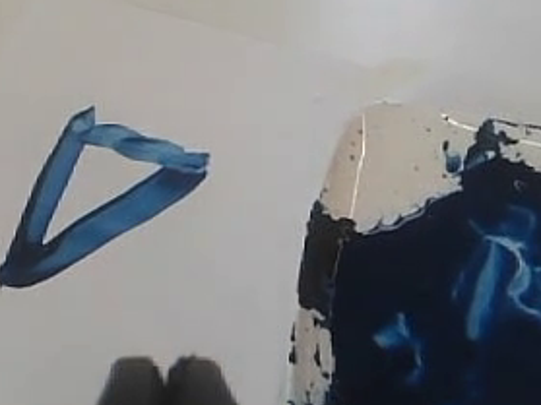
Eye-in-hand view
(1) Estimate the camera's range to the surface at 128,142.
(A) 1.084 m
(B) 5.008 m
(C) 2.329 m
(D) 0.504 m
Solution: (D)
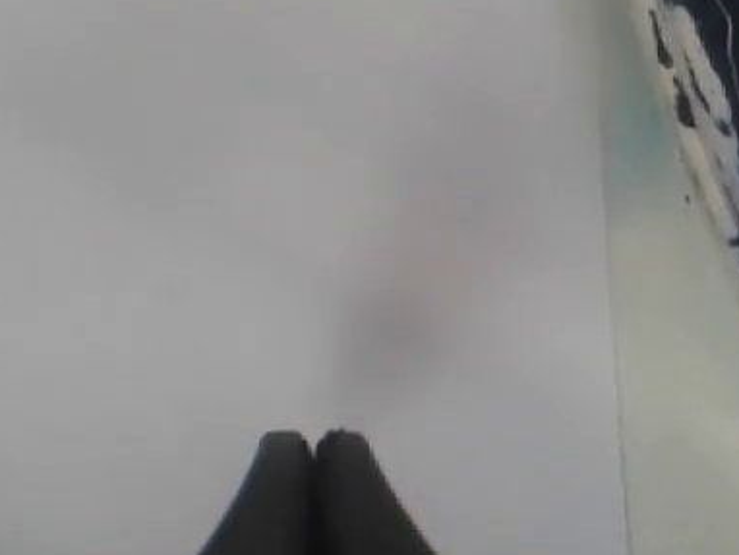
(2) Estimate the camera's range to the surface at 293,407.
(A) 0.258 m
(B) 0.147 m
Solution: (B)
